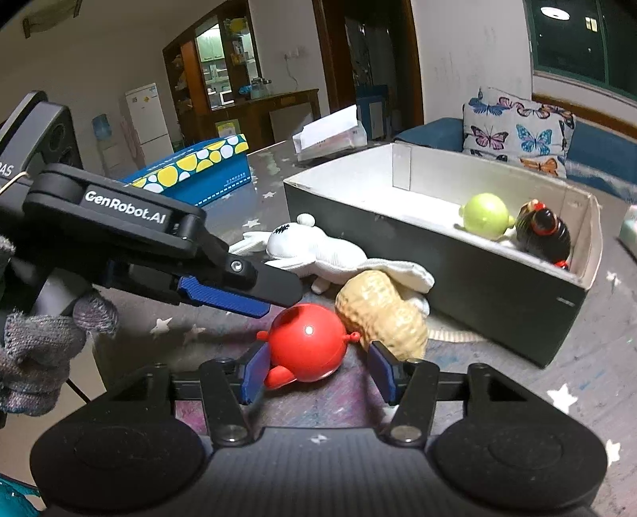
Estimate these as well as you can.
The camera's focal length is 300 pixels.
What distance is the point at (463, 370) from the camera at? The point at (463, 370) has a depth from the camera of 0.170 metres.
From where the camera is, is the point at (433, 140) the more distant one compared to the point at (520, 350)? yep
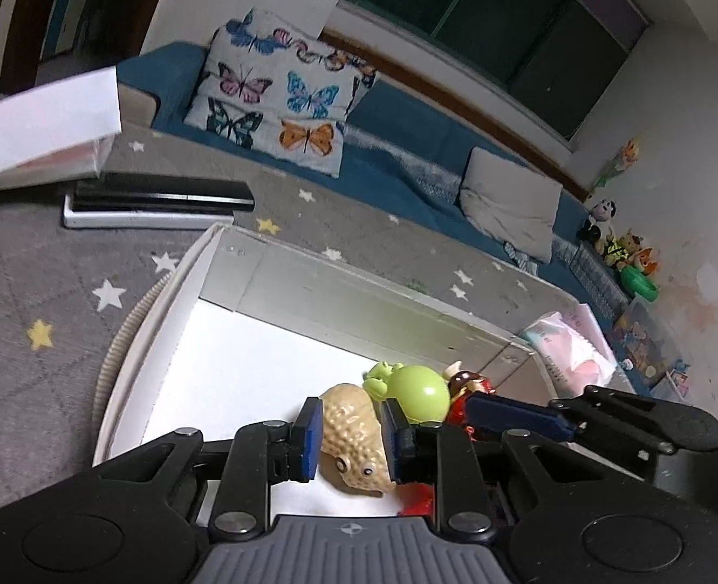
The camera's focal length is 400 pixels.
What distance is the point at (171, 148) from the camera at? The point at (171, 148) has a depth from the camera of 0.422 metres.
From where the camera is, is the point at (608, 316) the more distant one compared to the point at (311, 52)? yep
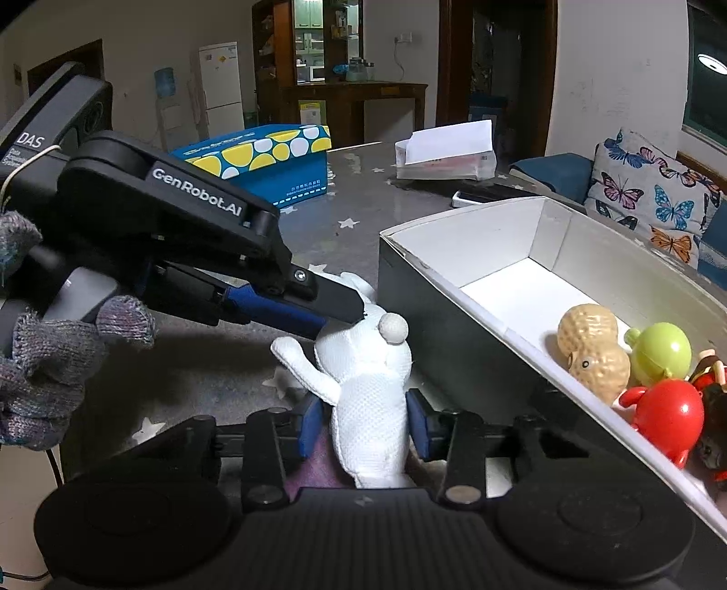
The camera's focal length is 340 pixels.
What distance is the point at (431, 53) from the camera at? The point at (431, 53) has a depth from the camera of 1.825 metres.
From where the camera is, is the point at (395, 424) the more distant one compared to the point at (577, 131)? nope
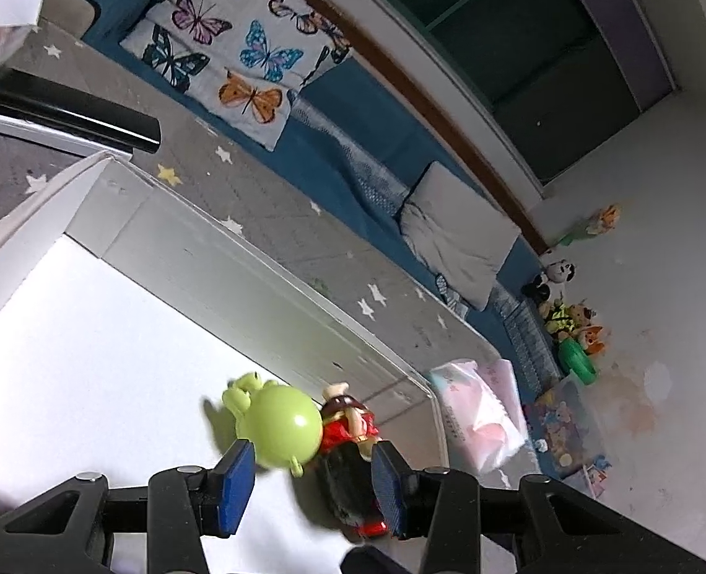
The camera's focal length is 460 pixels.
What distance is the point at (285, 112) from the camera at? The point at (285, 112) has a depth from the camera of 1.444 metres.
From where the camera is, is the point at (657, 55) the more distant one compared to the point at (106, 167)? yep
